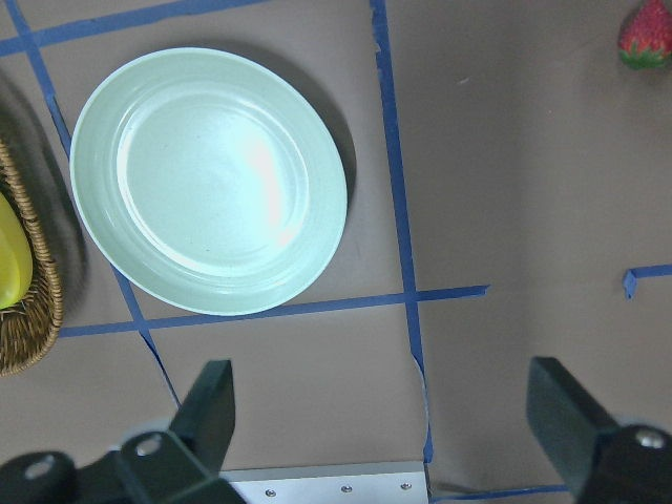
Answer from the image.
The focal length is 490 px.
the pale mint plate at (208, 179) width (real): 0.19 metres
